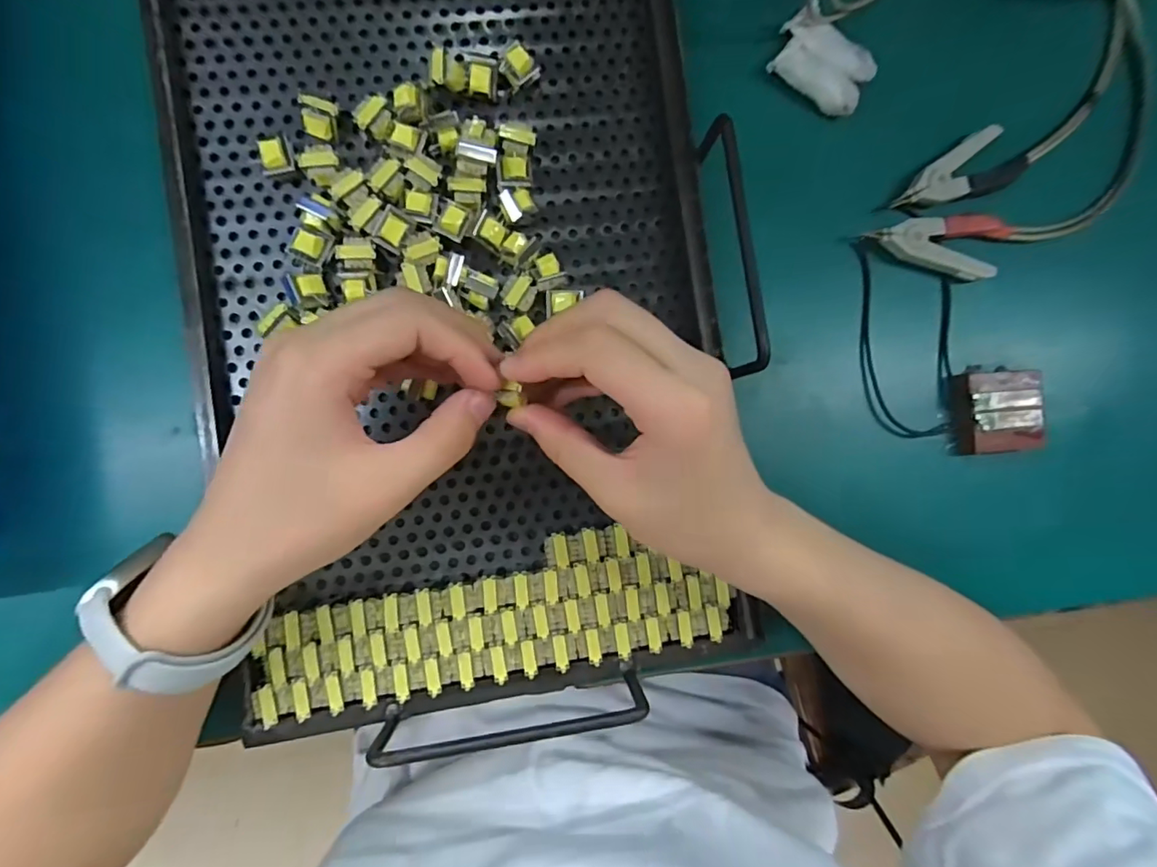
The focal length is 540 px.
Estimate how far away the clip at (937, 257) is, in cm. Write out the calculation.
Edges: (863, 235), (1009, 235)
Actual size ≈ 8.8 cm
Size in pixels = 1009 − 863 = 146 px
Distance = focal length × actual size / size in pixels = 540 × 8.8 / 146 = 32.5 cm
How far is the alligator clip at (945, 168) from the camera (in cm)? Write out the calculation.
Edges: (889, 208), (1003, 127)
Actual size ≈ 8.5 cm
Size in pixels = √((1003 − 889)² + (208 − 127)²) = 140 px
Distance = focal length × actual size / size in pixels = 540 × 8.5 / 140 = 32.8 cm
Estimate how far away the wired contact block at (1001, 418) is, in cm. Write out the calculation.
Edges: (948, 413), (1044, 413)
Actual size ≈ 5.9 cm
Size in pixels = 1044 − 948 = 96 px
Distance = focal length × actual size / size in pixels = 540 × 5.9 / 96 = 33.2 cm
